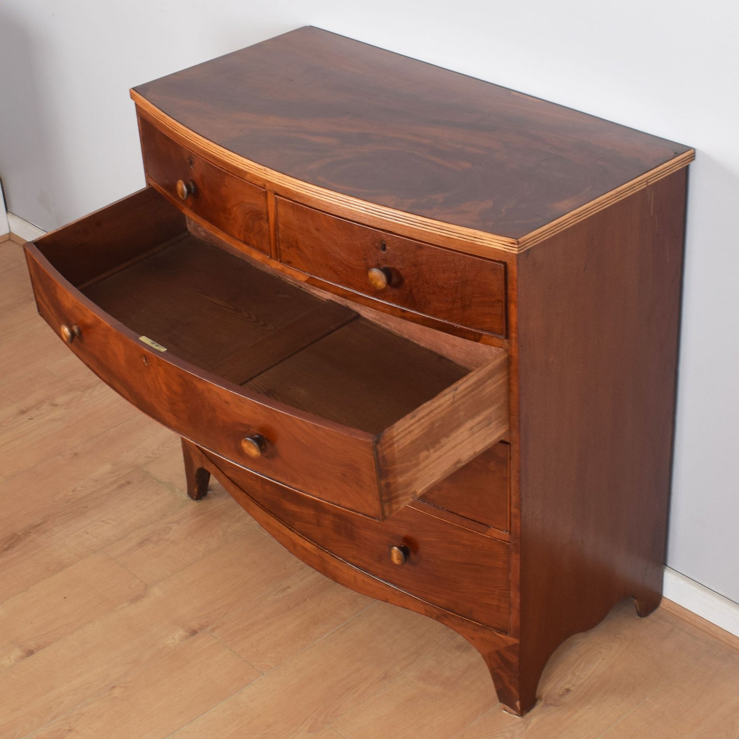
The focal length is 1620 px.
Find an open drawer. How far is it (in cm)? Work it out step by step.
Location: (259, 362)
Endpoints: (26, 247), (470, 458)
Apparent span = sqrt((470 - 26)^2 + (458 - 247)^2) = 492 px
True span: about 85.4 cm
Depth = focal length * true span / apparent span = 1620 * 85.4 / 492 = 281.2 cm
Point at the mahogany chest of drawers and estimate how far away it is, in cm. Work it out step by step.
Location: (399, 328)
Endpoints: (135, 101), (663, 551)
Apparent span = sqrt((663 - 135)^2 + (551 - 101)^2) = 694 px
True span: about 119.9 cm
Depth = focal length * true span / apparent span = 1620 * 119.9 / 694 = 279.9 cm
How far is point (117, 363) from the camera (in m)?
2.752
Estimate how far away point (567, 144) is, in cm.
272.6
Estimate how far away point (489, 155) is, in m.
2.688
